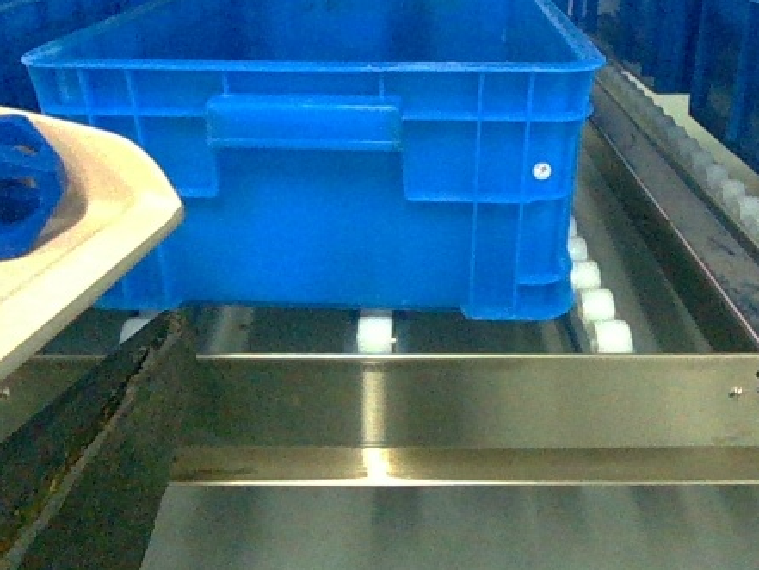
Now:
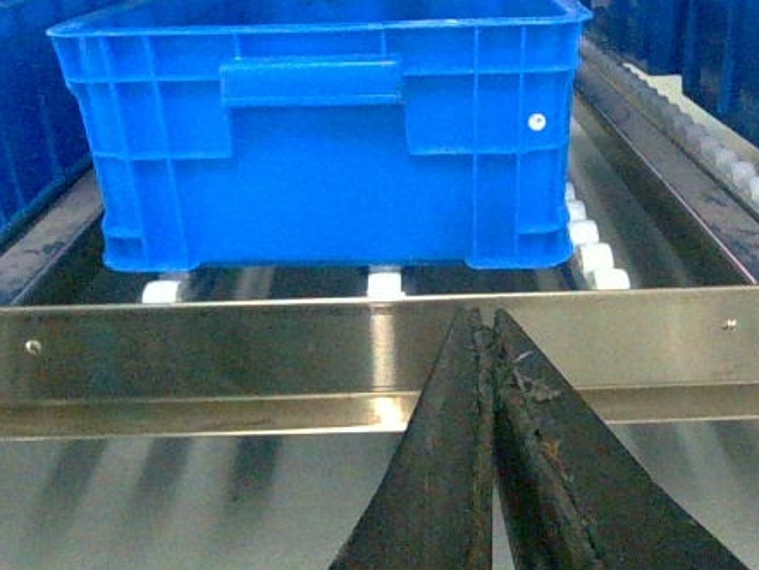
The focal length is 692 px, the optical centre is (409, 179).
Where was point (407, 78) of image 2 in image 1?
[406, 122]
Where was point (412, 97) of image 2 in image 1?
[410, 142]
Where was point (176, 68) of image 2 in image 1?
[159, 101]
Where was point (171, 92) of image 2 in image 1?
[153, 126]
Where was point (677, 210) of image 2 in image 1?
[683, 255]
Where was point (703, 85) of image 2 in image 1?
[711, 106]
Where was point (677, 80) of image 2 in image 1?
[684, 99]
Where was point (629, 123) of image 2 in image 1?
[634, 150]
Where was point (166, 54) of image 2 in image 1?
[148, 87]
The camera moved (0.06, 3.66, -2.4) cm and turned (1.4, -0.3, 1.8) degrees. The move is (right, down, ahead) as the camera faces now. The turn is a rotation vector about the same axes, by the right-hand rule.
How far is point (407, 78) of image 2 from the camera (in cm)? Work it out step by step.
Match in image 1: (406, 122)
Lens distortion: small
Without the rotation = (406, 122) rotated by (-1.4, 0.3, -1.8) degrees = (408, 139)
Parallax in y = 139 - 78 = 61 px
Pixels from centre = 139 - 179 = -40 px
Depth = (focal length * move down - pixels from centre * move ahead) / parallax = (692 * 3.66 - (-40) * (-2.4)) / 61 = (2532.72 - 96) / 61 = 2436.72 / 61 = 39.9 cm
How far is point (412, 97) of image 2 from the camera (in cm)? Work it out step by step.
Match in image 1: (410, 142)
Lens distortion: small
Without the rotation = (410, 142) rotated by (-1.4, 0.3, -1.8) degrees = (413, 159)
Parallax in y = 159 - 97 = 62 px
Pixels from centre = 159 - 179 = -20 px
Depth = (focal length * move down - pixels from centre * move ahead) / parallax = (692 * 3.66 - (-20) * (-2.4)) / 62 = (2532.72 - 48) / 62 = 2484.72 / 62 = 40.1 cm
